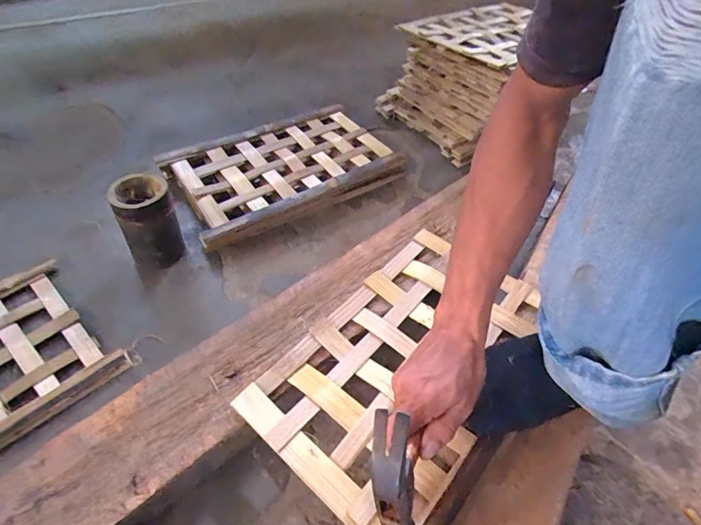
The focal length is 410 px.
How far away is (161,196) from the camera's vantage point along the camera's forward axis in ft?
1.796

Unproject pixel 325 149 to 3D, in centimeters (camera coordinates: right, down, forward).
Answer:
(-4.7, -21.2, 76.2)

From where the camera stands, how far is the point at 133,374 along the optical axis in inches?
19.48

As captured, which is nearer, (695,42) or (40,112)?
(695,42)

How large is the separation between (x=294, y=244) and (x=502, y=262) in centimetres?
35.2

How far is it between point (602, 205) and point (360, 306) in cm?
34.4

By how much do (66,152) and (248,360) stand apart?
0.736m

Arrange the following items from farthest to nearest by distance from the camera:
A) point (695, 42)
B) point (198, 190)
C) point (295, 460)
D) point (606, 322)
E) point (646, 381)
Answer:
point (198, 190)
point (295, 460)
point (646, 381)
point (606, 322)
point (695, 42)

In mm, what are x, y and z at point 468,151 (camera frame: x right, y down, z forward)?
(226, -212, 777)

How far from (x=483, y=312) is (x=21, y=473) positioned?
1.464ft

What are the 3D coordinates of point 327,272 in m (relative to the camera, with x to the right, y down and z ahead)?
(-0.031, 0.014, 0.546)

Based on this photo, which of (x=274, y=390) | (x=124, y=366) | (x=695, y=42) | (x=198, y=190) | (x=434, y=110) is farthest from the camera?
(x=434, y=110)

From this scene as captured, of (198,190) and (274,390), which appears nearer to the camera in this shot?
(274,390)

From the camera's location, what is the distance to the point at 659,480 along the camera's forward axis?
1.428 feet

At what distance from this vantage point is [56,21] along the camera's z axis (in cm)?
117.0

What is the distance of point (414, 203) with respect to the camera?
710 mm

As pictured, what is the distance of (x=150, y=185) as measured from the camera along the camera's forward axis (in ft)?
1.880

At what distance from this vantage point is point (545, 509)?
36.5 centimetres

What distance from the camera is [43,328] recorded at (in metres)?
0.518

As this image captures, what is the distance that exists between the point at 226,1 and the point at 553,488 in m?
1.607

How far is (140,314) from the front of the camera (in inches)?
21.27

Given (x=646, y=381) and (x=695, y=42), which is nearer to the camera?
(x=695, y=42)

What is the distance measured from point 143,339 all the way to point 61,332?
0.337ft
